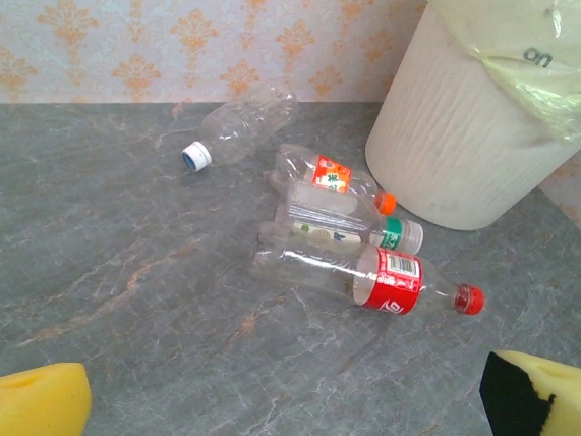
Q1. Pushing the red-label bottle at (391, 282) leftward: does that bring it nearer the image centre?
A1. yes

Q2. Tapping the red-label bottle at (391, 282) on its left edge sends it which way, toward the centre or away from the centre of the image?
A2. away from the centre

